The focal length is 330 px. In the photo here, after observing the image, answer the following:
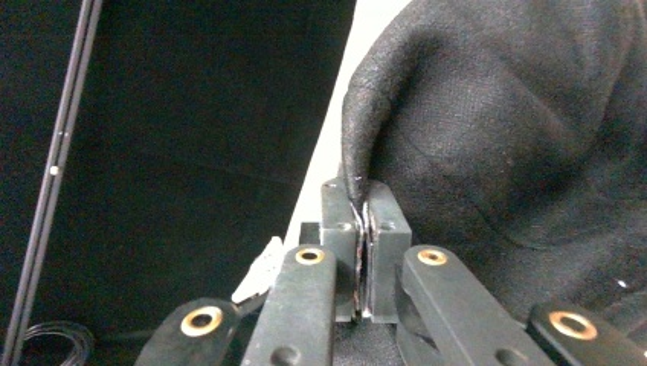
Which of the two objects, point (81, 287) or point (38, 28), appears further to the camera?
point (81, 287)

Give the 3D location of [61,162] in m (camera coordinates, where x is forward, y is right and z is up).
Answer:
(0.895, -0.709, 0.059)

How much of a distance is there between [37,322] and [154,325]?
1.163 ft

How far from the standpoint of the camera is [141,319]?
1.221 metres

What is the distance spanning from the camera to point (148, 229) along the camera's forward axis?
113.0 centimetres

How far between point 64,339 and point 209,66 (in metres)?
1.021

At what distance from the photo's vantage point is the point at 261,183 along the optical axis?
130.1 centimetres

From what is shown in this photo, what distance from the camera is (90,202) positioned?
1010mm

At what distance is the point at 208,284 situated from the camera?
4.317 feet

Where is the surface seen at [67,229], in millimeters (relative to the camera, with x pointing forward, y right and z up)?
(1000, -774, -139)

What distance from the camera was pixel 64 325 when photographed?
1.078 meters

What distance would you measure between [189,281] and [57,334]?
42.0cm

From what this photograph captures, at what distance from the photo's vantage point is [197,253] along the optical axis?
1.252m

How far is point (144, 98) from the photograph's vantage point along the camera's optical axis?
1.003m

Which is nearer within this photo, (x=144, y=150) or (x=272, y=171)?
(x=144, y=150)

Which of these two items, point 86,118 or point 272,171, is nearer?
point 86,118

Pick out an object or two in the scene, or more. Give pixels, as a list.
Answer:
- black cloth bag [504,144]

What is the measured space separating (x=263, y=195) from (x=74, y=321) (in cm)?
75.7
